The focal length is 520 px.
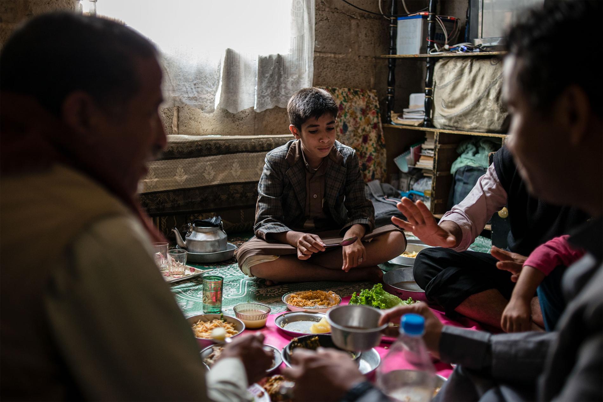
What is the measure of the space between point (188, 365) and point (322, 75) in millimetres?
4653

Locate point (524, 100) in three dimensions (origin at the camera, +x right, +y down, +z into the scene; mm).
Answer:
(395, -179, 915)

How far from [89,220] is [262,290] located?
91.4 inches

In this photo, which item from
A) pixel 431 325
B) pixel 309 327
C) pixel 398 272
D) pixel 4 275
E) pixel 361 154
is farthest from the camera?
pixel 361 154

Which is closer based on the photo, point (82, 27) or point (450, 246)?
point (82, 27)

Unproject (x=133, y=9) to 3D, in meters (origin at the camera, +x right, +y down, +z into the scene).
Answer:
(-1.32, -1.50, 4.05)

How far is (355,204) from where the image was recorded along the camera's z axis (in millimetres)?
3324

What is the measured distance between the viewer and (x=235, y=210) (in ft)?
14.4

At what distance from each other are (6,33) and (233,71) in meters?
1.88

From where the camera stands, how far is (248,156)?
4.39m

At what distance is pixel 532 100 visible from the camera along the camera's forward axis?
2.93 ft

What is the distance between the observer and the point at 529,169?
98cm

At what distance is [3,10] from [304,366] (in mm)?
3000

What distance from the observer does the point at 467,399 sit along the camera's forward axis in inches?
50.7

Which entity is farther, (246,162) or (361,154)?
(361,154)

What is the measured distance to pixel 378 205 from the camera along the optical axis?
15.8 ft

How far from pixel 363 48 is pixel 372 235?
2961 millimetres

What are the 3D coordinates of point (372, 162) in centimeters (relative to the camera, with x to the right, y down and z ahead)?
(75, -41, 547)

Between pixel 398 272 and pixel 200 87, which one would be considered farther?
pixel 200 87

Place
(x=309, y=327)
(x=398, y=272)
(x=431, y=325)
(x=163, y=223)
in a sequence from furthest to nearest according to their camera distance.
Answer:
(x=163, y=223) → (x=398, y=272) → (x=309, y=327) → (x=431, y=325)

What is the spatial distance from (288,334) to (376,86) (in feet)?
13.3

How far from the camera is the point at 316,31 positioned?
16.6ft

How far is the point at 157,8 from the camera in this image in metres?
4.13
